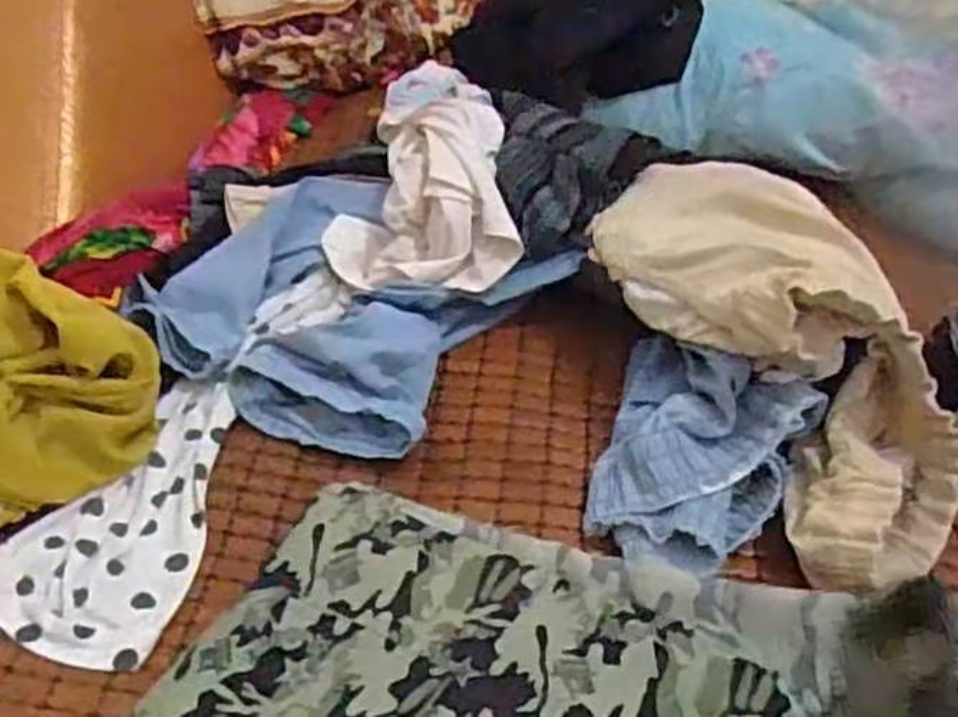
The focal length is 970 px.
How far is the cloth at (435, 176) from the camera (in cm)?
83.4
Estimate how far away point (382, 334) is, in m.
0.704
